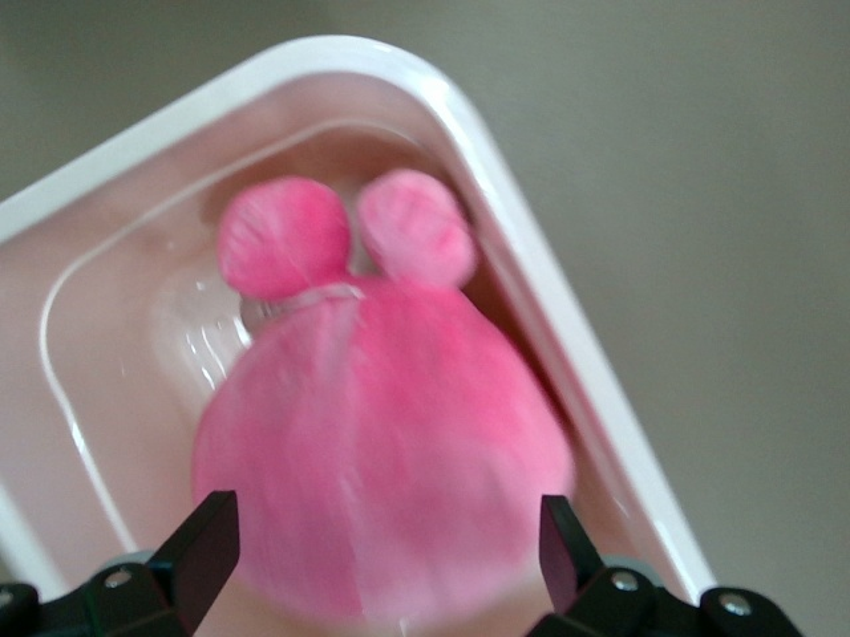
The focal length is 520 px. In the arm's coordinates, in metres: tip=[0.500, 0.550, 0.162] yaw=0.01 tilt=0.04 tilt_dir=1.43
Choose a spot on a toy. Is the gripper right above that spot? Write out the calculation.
Toy: pixel (385, 437)
Going straight down, the gripper lands at: (397, 480)
Gap right in the image ≈ -0.005 m
Gap up in the image ≈ 0.015 m
Image right, in the arm's axes = (cos(yaw), sin(yaw)) = (cos(0.01), sin(0.01)) = (1.000, 0.010)
Image up, in the arm's axes = (-sin(yaw), cos(yaw)) = (-0.010, 1.000)
Move = gap right * image right + gap up * image up = -0.005 * (1.000, 0.010) + 0.015 * (-0.010, 1.000) = (-0.005, 0.015) m
New position = tip + move = (0.500, 0.550) + (-0.005, 0.015) = (0.495, 0.565) m
Length of the move = sqrt((-0.005)^2 + 0.015^2) = 0.016 m
Lined up (within 0.02 m)? 0.016 < 0.02, so yes
